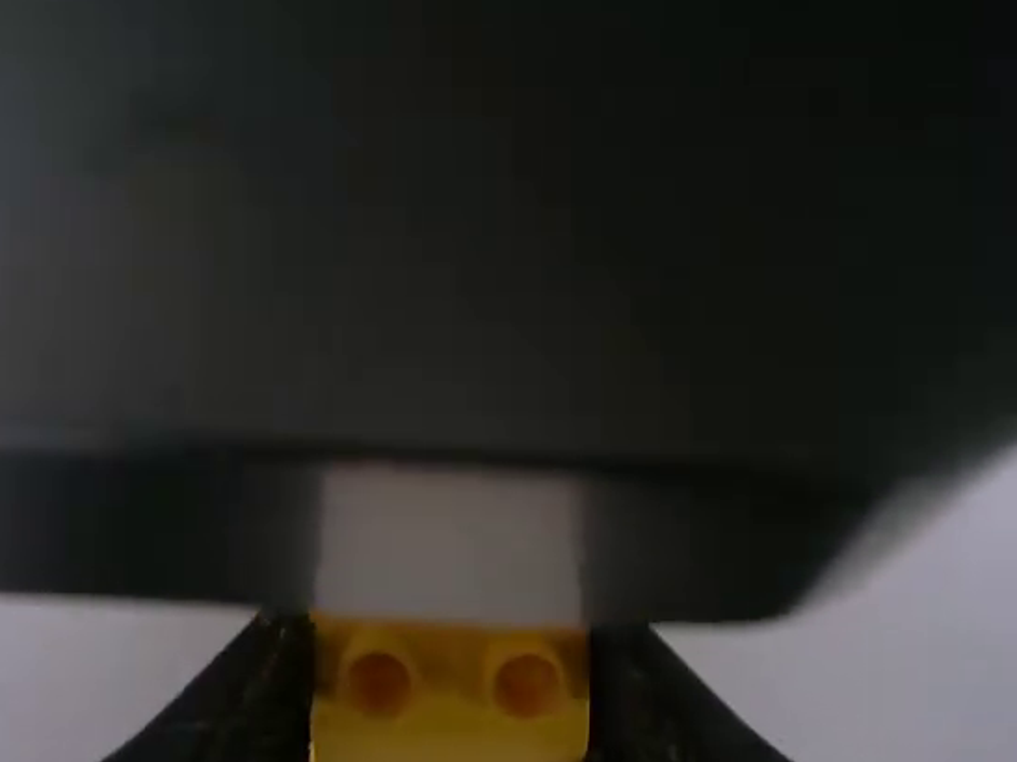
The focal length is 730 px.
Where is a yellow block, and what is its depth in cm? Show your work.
Position in the image: (462, 709)
Opposite edges: (315, 704), (586, 710)
Size in pixels = √((586 - 315)² + (710 - 704)²) = 271 px
True size ≈ 3.0 cm
Depth = focal length × true size / size in pixels = 730 × 3.0 / 271 = 8.1 cm
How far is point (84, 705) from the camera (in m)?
0.140
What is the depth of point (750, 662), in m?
0.141
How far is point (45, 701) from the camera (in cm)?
14.0
